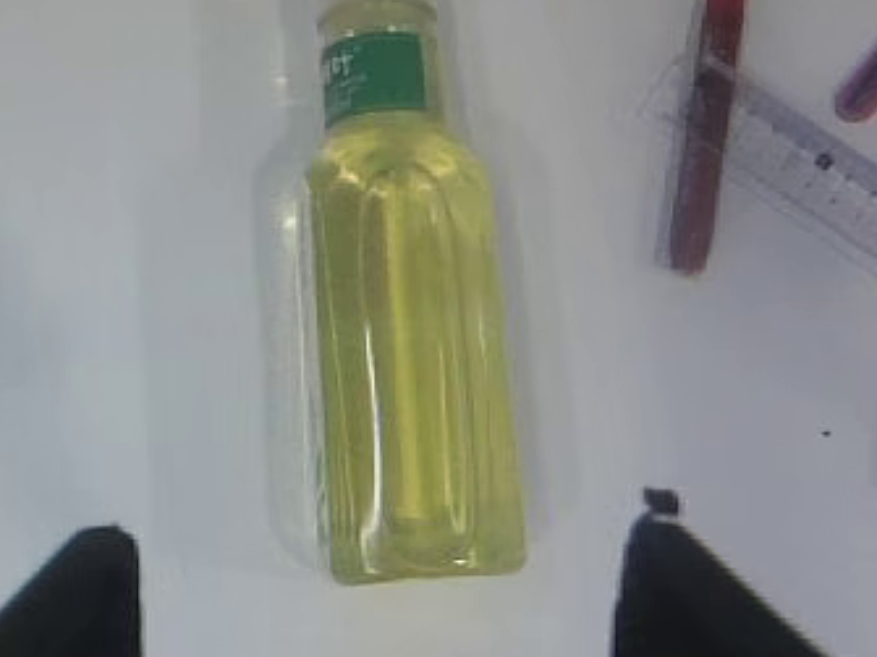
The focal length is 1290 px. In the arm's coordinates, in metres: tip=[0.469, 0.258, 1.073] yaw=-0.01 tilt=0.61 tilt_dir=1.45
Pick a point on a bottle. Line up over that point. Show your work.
Bottle: at (404, 346)
Spot straight below the gripper: (293, 595)
Gap right in the image ~ 0.031 m
Gap up in the image ~ 0.074 m
Image right, in the arm's axes = (cos(yaw), sin(yaw)) = (cos(-0.01), sin(-0.01)) = (1.000, -0.010)
Image up, in the arm's axes = (-sin(yaw), cos(yaw)) = (0.010, 1.000)
Move = gap right * image right + gap up * image up = 0.031 * (1.000, -0.010) + 0.074 * (0.010, 1.000) = (0.032, 0.074) m
Target = tip + move = (0.469, 0.258) + (0.032, 0.074) = (0.501, 0.332) m
Length of the move = sqrt(0.032**2 + 0.074**2) = 0.081 m
Already lined up (within 0.02 m)? 0.081 >= 0.02, so no
